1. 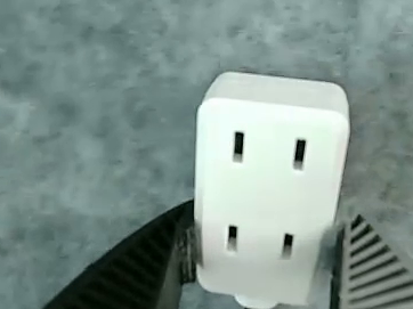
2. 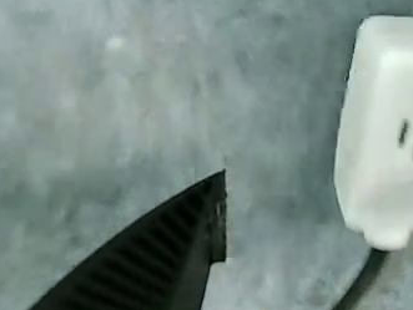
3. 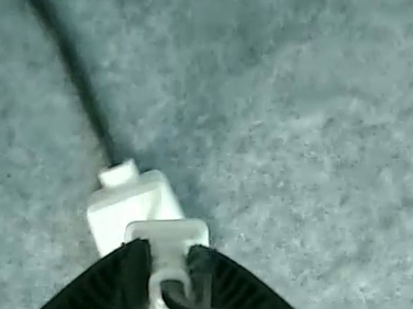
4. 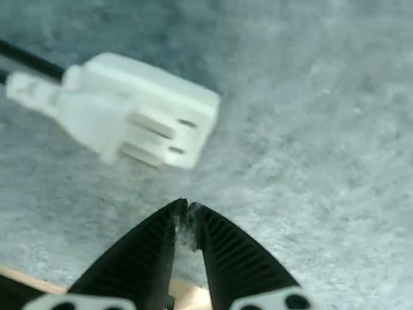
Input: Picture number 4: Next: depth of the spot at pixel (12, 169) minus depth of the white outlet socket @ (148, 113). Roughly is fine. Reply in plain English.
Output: About 33 millimetres.
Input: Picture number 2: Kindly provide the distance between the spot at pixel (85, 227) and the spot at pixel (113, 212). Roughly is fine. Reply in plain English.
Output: approx 10 millimetres
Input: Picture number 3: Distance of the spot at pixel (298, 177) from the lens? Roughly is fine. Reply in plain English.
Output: Its depth is about 185 millimetres.
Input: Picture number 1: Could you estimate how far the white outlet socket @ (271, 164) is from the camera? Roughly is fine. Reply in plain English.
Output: Somewhere near 104 millimetres.
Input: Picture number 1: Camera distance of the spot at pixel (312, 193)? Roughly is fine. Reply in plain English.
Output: The spot at pixel (312, 193) sits about 106 millimetres away.
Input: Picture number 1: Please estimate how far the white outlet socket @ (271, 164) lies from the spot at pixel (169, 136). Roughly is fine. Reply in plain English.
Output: That's roughly 28 millimetres.
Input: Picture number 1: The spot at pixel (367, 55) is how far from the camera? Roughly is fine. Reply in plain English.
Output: Depth: 110 millimetres.
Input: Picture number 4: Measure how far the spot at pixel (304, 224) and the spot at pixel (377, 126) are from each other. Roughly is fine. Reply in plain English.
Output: Around 61 millimetres.
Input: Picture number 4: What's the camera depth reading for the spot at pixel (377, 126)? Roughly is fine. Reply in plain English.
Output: I'd say 122 millimetres.
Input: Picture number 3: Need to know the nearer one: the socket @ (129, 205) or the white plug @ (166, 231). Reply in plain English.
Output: Looks like the white plug.
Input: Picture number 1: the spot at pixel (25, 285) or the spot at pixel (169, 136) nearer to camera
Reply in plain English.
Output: That would be the spot at pixel (169, 136).
